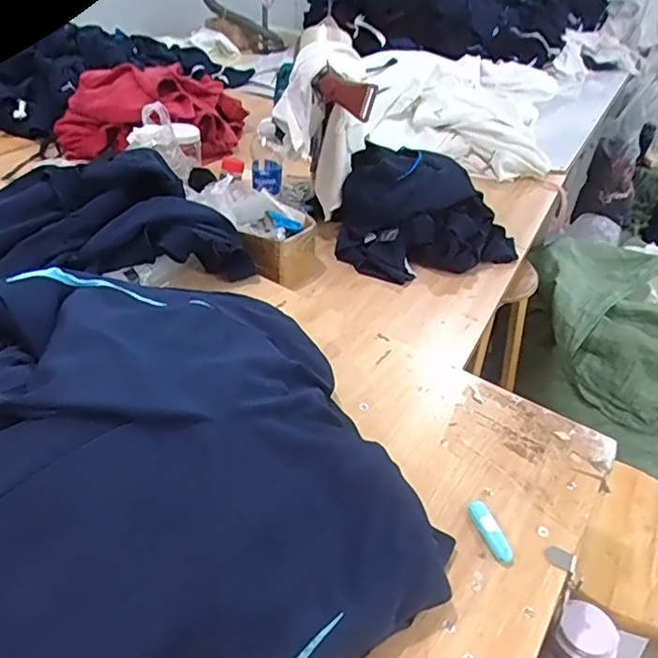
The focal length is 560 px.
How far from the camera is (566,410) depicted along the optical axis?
1.561m

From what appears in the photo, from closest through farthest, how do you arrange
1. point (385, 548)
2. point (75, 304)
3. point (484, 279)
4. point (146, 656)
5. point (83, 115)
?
point (146, 656) → point (385, 548) → point (75, 304) → point (484, 279) → point (83, 115)

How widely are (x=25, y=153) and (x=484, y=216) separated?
1.039m

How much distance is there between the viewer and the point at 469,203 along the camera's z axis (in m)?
1.052

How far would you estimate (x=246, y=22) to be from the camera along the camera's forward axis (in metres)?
2.163

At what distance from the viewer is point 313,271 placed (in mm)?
1006

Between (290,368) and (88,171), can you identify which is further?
(88,171)

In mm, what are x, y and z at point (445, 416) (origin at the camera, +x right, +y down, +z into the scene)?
(146, 110, 704)

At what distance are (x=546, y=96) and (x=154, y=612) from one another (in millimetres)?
2125

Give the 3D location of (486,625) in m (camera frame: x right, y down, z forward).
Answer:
(0.141, 0.266, 0.505)

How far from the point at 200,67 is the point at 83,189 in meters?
1.127

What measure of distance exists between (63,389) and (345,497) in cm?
25.5

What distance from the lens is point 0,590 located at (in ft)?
1.213

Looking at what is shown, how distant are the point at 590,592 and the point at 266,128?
3.053ft

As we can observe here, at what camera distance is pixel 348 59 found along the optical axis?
100.8 centimetres

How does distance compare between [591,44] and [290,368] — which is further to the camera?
[591,44]

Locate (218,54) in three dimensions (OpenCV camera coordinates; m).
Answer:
(-0.413, -1.029, 2.112)

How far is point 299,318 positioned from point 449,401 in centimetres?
26.3

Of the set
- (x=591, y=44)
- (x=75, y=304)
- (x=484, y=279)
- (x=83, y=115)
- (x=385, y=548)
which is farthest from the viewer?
(x=591, y=44)

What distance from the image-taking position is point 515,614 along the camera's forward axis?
0.516m

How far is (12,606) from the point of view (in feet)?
1.213

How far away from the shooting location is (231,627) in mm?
419

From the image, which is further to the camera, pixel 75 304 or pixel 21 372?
pixel 75 304
